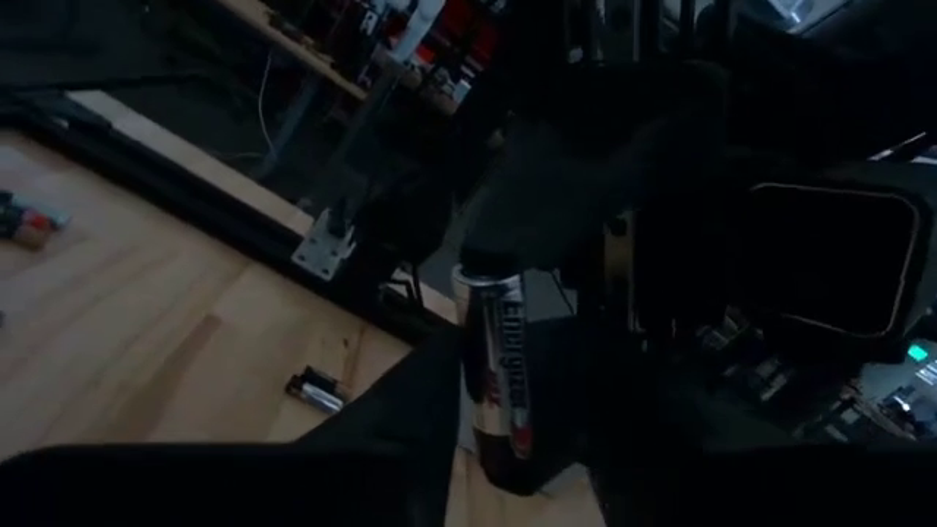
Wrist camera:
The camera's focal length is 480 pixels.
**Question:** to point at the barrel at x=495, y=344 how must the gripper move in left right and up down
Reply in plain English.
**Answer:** The end effector points straight at the barrel at x=495, y=344 after shifting 0.2 in left and 0.4 in up.

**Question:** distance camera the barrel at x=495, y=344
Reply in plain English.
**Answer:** In camera coordinates, the barrel at x=495, y=344 has a depth of 3.7 in.

